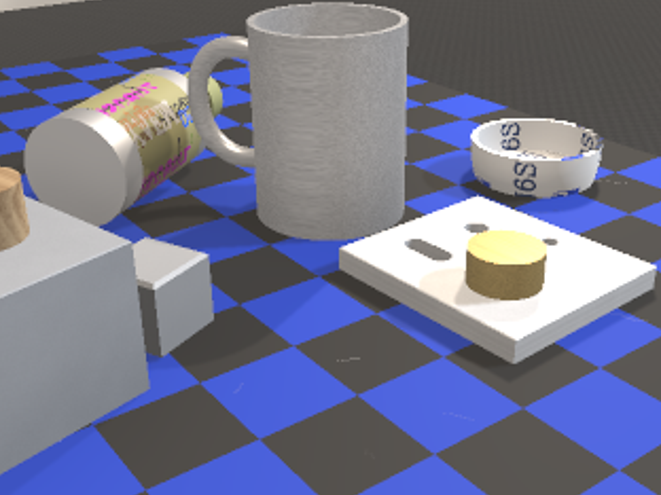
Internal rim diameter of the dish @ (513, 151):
0.061 m
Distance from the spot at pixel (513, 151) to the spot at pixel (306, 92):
0.162 m
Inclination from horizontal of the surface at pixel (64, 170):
90°
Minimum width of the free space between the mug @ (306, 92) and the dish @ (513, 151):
0.045 m
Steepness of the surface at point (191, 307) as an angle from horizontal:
90°
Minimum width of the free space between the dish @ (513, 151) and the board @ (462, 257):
0.029 m
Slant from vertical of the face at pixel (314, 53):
0°
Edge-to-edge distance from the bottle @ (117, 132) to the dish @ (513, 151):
0.136 m
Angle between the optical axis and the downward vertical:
64°
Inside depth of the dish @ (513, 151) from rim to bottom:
0.017 m
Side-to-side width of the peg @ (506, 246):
0.030 m
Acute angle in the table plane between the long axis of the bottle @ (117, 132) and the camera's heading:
20°
